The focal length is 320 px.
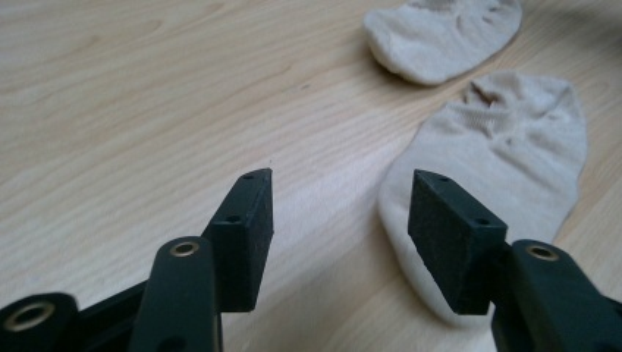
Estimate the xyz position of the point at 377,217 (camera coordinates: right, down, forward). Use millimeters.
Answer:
(32, 20, 152)

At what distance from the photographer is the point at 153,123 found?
174mm

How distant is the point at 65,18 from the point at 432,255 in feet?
0.916

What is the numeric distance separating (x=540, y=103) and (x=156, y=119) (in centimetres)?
22.8

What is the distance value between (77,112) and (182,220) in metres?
0.095

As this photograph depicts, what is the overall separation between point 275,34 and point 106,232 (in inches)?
6.68

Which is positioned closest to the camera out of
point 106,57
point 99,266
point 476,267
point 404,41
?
point 476,267

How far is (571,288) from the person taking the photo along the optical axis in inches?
2.15

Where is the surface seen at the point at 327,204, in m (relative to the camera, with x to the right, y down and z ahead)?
(0.008, 0.014, 0.154)

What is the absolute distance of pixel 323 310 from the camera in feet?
0.416

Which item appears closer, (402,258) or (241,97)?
(402,258)

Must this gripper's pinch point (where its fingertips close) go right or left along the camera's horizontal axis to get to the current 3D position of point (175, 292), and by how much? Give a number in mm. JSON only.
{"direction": "left", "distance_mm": 33}

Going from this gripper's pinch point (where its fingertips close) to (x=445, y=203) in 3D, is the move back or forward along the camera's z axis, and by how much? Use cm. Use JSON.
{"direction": "back", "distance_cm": 3.3}

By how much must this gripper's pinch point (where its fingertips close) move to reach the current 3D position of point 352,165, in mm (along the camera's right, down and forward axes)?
(12, -13, 55)

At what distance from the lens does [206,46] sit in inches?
8.53

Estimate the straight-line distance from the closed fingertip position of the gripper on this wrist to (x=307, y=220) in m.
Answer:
0.039

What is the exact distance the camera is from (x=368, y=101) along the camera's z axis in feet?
0.646

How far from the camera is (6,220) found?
0.448 ft

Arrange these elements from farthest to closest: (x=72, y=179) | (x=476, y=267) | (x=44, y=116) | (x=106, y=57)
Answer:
(x=106, y=57)
(x=44, y=116)
(x=72, y=179)
(x=476, y=267)

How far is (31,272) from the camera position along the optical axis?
12.6 cm

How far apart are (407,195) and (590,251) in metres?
0.092

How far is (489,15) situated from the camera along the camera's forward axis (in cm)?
27.1

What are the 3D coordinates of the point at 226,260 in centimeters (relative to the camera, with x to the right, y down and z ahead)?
(-2.0, 1.9, 7.3)

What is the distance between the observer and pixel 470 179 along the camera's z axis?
160mm

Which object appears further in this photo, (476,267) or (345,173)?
(345,173)

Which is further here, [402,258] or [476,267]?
[402,258]

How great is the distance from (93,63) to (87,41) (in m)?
0.025
